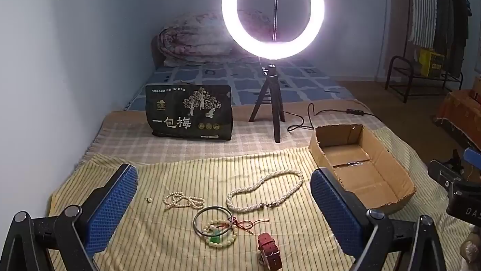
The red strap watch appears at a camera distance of 23.5 cm.
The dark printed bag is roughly 14.4 cm across.
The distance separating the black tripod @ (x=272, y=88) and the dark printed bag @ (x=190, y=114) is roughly 22.5 cm.
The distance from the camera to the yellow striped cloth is 25.9 cm.
